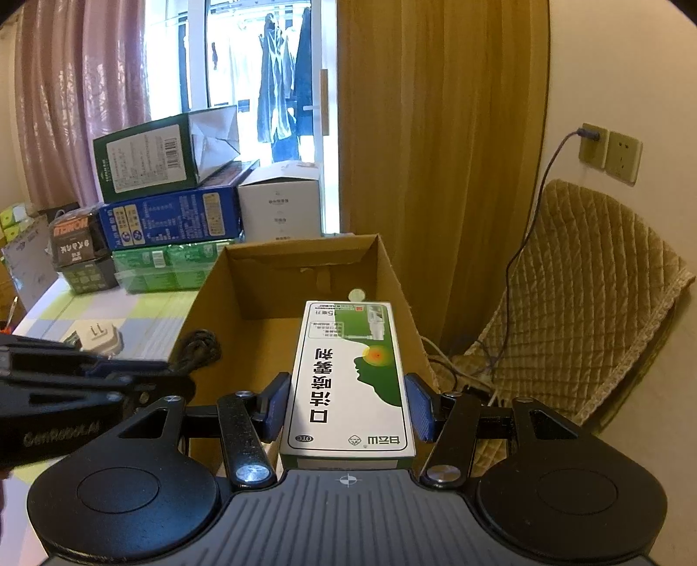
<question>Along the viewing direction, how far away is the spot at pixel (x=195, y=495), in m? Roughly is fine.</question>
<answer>about 0.05 meters</answer>
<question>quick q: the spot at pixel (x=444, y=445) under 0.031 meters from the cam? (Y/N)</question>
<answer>N</answer>
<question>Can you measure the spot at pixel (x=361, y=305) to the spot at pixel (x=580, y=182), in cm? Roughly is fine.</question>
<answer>about 65 centimeters</answer>
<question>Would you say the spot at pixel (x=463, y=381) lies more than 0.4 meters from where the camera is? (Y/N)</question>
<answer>Y</answer>
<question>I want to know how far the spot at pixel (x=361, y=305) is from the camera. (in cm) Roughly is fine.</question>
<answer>about 19 centimeters</answer>
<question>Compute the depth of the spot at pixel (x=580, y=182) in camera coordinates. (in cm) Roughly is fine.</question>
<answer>about 53 centimeters</answer>
